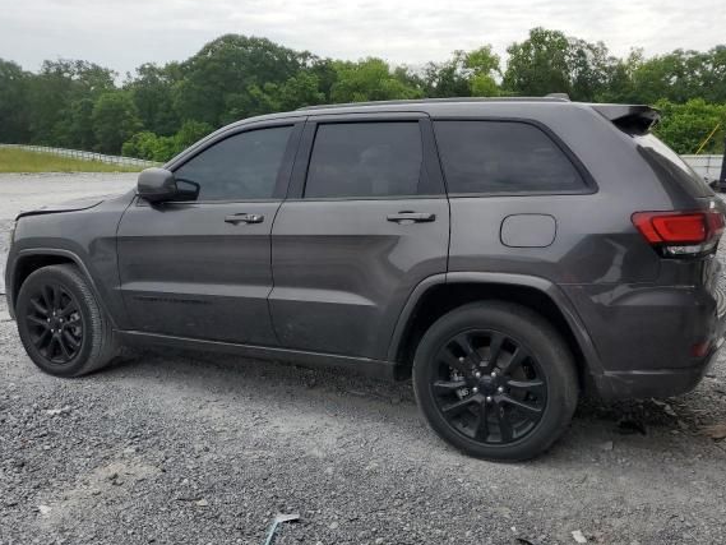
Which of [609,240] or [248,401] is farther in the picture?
[248,401]

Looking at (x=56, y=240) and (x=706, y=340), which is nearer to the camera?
(x=706, y=340)

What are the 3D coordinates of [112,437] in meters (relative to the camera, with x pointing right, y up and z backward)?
(-1.37, -0.90, -3.98)

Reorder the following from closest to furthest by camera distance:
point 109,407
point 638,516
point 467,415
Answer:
point 638,516 → point 467,415 → point 109,407

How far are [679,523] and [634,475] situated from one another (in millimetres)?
446

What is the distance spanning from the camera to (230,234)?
165 inches

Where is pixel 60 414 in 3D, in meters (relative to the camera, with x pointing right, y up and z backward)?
(-1.79, -0.84, -4.31)

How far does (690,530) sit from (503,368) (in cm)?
104

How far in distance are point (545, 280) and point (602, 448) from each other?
1070 millimetres

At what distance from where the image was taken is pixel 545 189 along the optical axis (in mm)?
3424

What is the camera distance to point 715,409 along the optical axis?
4.27m

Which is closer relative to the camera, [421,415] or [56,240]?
[421,415]

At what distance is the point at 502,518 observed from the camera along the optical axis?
10.2 ft

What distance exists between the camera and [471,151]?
3655mm

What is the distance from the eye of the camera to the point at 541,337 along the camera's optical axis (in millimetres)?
3387

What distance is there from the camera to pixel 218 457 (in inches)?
146

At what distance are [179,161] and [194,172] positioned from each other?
13 centimetres

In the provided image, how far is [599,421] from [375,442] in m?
1.29

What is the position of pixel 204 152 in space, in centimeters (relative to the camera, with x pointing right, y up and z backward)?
(-97, 73, -445)

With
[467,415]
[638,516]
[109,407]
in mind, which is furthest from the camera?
[109,407]

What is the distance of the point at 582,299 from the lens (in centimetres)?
327

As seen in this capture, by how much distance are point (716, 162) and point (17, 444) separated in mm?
23539

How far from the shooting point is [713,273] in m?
3.39
